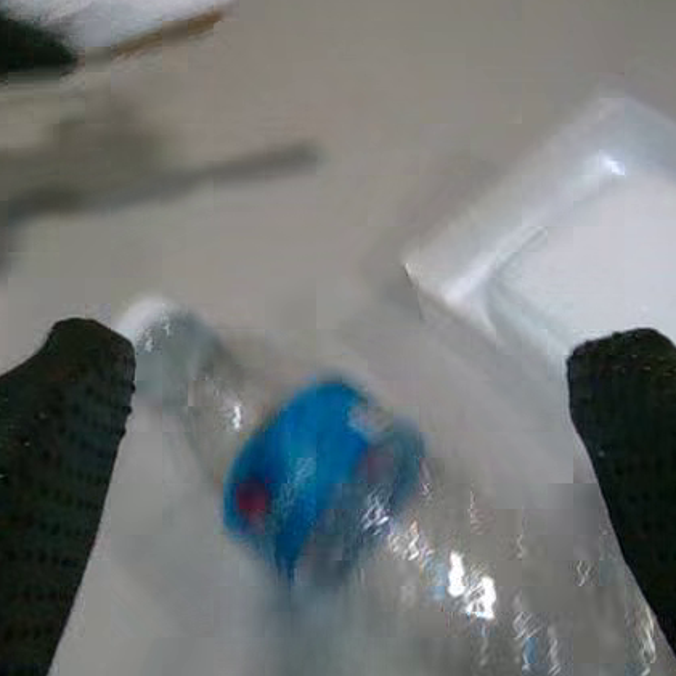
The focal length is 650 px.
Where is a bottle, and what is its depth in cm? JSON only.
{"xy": [333, 484], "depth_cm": 14.9}
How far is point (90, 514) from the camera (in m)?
0.082
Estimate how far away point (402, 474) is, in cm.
15.8
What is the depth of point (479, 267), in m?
0.198
